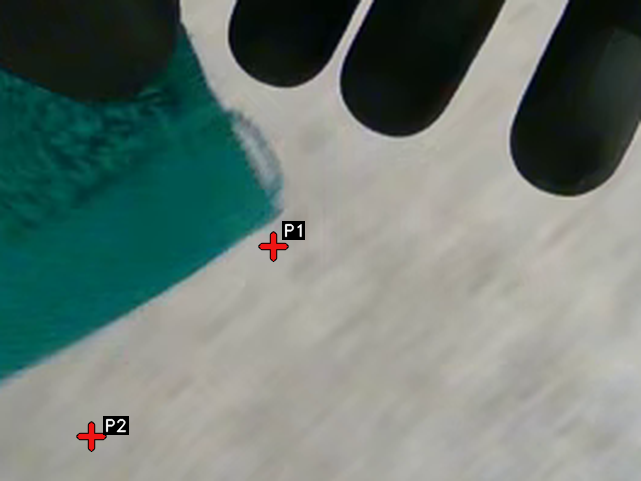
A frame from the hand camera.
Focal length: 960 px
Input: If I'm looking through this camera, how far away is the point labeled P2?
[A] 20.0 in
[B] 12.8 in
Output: A
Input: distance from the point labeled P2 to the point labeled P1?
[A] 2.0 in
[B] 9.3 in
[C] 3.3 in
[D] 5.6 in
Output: D
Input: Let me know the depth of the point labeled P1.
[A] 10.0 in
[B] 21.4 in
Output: B
